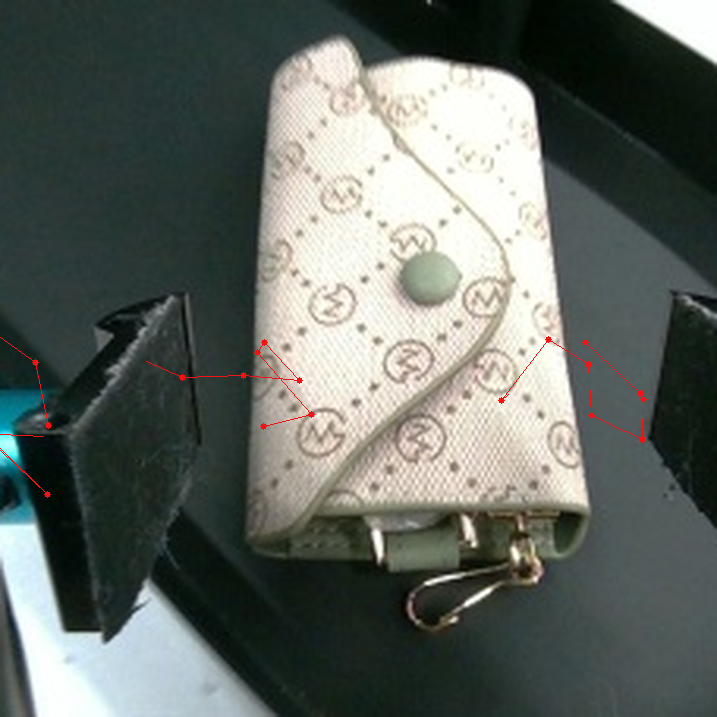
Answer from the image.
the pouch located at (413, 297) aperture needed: 57 mm.
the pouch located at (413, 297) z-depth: 119 mm.
